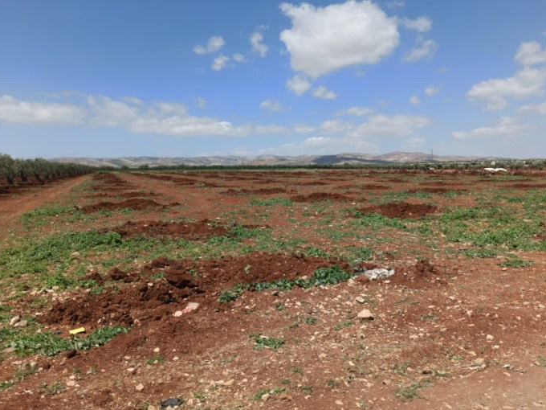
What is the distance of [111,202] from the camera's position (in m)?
26.6

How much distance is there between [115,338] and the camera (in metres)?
6.51

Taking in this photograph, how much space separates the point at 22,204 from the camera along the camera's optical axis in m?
27.6

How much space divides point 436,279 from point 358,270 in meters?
1.98

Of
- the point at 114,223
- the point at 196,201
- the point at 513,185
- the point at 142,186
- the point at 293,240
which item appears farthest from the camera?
the point at 142,186

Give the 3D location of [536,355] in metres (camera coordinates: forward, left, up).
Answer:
(5.49, -4.19, -2.39)

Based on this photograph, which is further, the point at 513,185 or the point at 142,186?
the point at 142,186

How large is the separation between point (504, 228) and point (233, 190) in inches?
1030

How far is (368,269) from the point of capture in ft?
32.0

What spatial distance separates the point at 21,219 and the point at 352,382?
69.8ft

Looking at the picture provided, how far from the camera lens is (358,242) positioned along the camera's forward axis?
13.0m

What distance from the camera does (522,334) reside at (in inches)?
242

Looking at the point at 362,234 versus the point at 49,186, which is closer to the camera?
the point at 362,234

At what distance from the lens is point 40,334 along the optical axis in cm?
676

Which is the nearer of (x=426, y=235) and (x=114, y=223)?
(x=426, y=235)

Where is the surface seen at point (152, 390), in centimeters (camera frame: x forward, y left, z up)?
(508, 173, -268)

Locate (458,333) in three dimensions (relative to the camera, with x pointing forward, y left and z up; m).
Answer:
(6.30, -3.36, -2.33)

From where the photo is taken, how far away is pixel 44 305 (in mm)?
8116

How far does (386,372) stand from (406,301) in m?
2.74

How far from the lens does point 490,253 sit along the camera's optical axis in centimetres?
1110

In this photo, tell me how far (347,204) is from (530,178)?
121ft

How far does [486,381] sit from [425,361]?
867 millimetres

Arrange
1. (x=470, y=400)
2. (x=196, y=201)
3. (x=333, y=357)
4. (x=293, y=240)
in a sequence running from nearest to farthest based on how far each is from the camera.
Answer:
(x=470, y=400) → (x=333, y=357) → (x=293, y=240) → (x=196, y=201)
